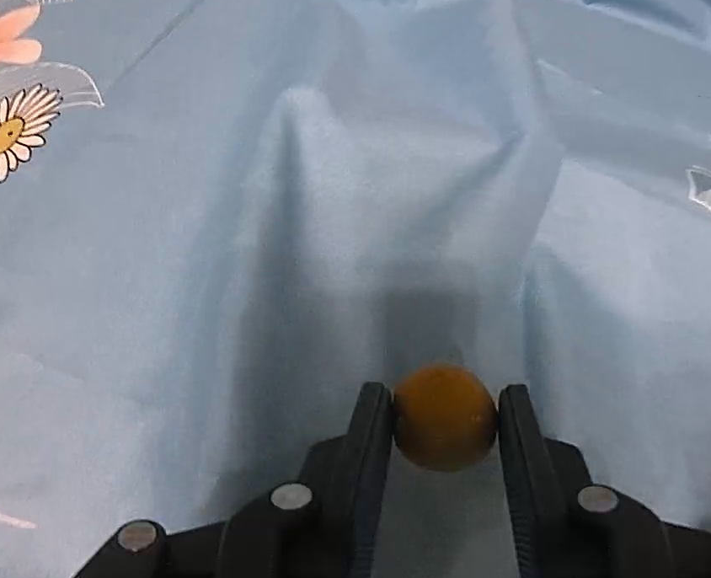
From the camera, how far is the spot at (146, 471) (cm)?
14.7 centimeters
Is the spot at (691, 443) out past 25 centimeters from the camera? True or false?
false
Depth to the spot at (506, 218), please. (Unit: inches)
7.5 inches
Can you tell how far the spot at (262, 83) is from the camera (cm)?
24.7 centimeters
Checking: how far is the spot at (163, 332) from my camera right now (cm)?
17.3 centimeters
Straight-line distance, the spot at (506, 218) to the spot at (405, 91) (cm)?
8.6 centimeters
